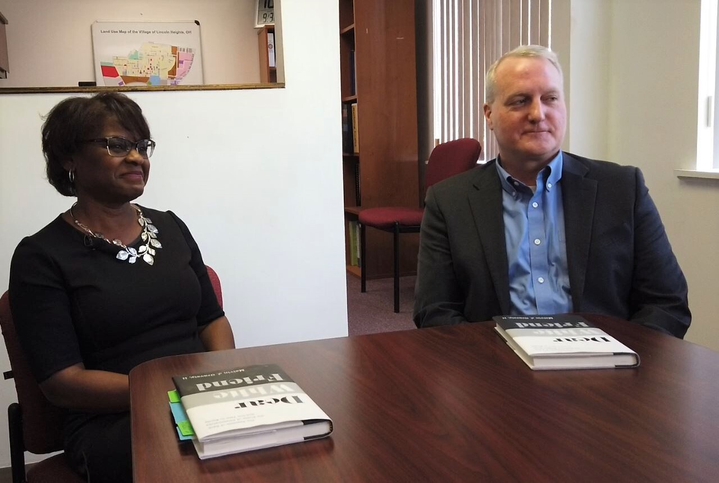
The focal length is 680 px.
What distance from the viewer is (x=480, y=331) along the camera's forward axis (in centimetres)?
139

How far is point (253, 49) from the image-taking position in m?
5.55

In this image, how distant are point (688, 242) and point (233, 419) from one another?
2.62m

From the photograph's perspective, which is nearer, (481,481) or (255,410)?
(481,481)

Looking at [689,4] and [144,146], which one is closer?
[144,146]

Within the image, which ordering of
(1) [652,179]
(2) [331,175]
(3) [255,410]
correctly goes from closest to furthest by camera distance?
(3) [255,410] < (2) [331,175] < (1) [652,179]

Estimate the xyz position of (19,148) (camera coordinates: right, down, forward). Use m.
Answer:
(-1.14, -0.31, 2.29)

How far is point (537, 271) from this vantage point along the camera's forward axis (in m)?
1.70

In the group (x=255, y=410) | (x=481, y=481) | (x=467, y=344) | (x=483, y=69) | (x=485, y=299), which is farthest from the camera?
(x=483, y=69)

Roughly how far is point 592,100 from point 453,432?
2840 mm

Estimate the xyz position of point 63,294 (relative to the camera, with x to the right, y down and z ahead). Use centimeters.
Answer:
(-66, 12, 152)

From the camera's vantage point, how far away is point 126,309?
1569 millimetres

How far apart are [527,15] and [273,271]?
2365 millimetres

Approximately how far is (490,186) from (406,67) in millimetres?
3607

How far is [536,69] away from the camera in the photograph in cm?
171

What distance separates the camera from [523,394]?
1.03m

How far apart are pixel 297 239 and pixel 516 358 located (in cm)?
153

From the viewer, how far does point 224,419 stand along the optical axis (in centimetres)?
90

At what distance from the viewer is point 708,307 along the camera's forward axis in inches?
114

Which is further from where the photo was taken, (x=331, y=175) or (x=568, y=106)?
(x=568, y=106)

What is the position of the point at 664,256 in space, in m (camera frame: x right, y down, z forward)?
(0.74, 0.04, 1.64)

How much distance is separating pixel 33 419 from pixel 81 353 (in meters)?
0.18

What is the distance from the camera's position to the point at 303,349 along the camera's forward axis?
52.1 inches
